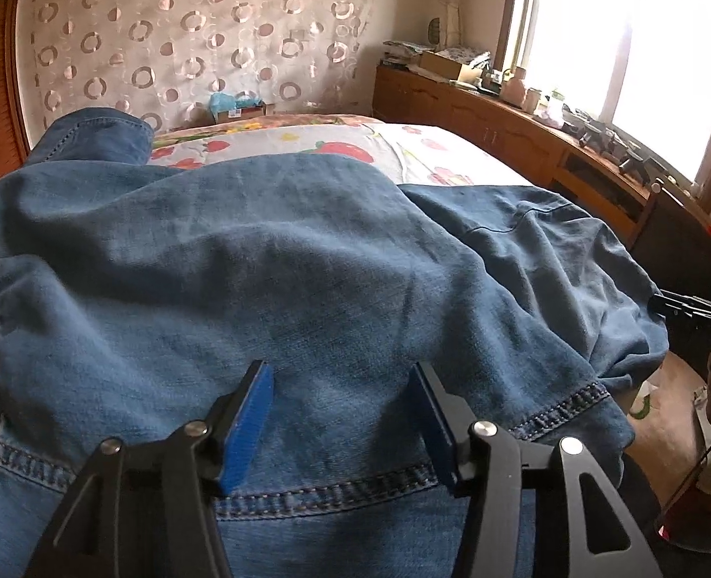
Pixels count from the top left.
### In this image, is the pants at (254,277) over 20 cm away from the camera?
no

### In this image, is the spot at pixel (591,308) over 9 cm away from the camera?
yes

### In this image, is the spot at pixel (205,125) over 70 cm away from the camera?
yes

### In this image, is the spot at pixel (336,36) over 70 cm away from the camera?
yes

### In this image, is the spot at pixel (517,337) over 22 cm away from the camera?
no

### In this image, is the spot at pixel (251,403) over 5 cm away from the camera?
yes

